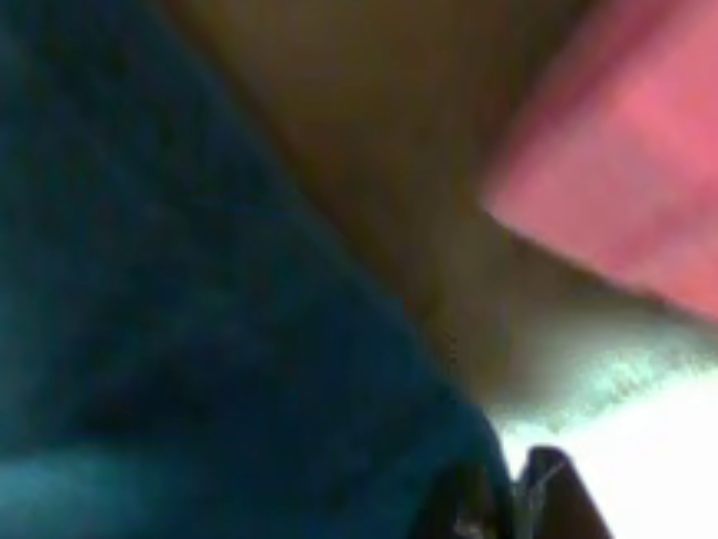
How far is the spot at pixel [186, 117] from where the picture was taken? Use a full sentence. The camera sees the spot at pixel [186, 117] at a depth of 11.4 centimeters.
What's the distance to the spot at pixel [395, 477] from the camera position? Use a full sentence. The estimated depth of the spot at pixel [395, 477] from the camera is 12.0 centimeters.
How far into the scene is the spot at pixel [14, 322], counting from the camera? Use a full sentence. From the lens, the spot at pixel [14, 322] is about 12.2 centimeters away.
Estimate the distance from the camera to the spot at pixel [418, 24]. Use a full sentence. The camera sees the spot at pixel [418, 24] at a depth of 10.8 centimeters.
